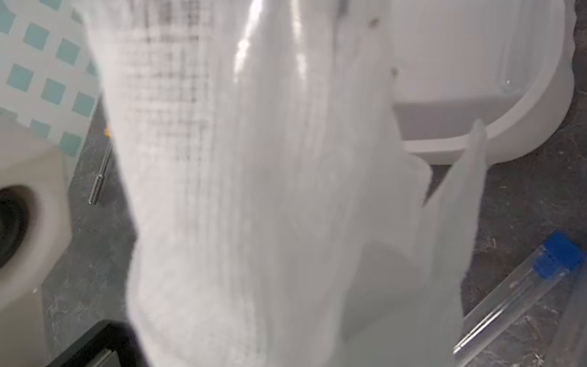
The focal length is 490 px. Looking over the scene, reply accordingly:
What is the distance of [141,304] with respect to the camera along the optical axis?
0.071 metres

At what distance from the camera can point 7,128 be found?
0.097m

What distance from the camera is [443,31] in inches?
12.79

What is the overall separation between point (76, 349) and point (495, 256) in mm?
214

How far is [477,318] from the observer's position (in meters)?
0.276

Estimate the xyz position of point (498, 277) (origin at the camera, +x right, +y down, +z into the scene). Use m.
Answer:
(0.104, 0.043, 0.274)

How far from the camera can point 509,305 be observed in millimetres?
267

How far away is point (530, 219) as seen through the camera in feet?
0.890

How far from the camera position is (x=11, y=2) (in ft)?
2.014

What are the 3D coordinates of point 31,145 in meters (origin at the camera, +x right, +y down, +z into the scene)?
(-0.054, -0.007, 0.096)

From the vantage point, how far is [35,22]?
0.642m

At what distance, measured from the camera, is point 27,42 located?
0.638 m

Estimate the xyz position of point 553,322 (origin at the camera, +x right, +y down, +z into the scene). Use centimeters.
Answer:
(12.1, 5.8, 25.5)
